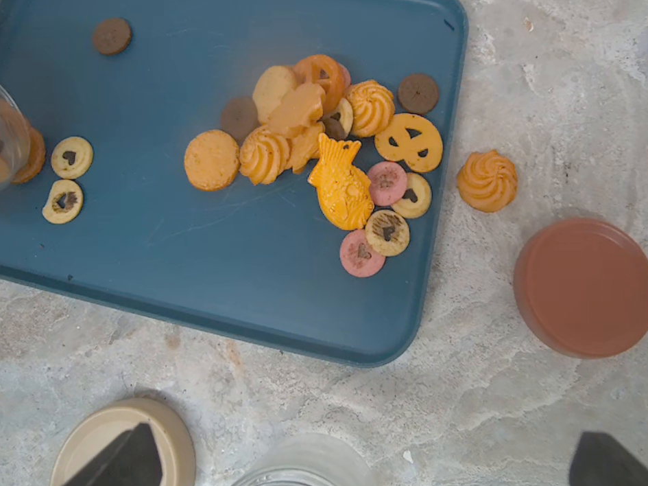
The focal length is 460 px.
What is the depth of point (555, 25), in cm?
36.0
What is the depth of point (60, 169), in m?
0.344
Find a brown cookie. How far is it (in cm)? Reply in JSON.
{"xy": [417, 93], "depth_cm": 34.3}
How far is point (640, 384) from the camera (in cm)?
29.0
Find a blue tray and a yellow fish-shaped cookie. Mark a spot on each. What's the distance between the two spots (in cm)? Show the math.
Blue tray: pixel (225, 262), depth ≈ 32.3 cm
Yellow fish-shaped cookie: pixel (339, 179), depth ≈ 30.3 cm
Difference in the image plane ≈ 9.6 cm
Depth difference = 32.3 - 30.3 = 2.0 cm
Straight-line distance = √(difference in the image plane² + depth difference²) = √(9.6² + 2.0²) = 9.8 cm
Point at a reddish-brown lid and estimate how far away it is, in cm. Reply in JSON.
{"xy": [586, 285], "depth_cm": 29.0}
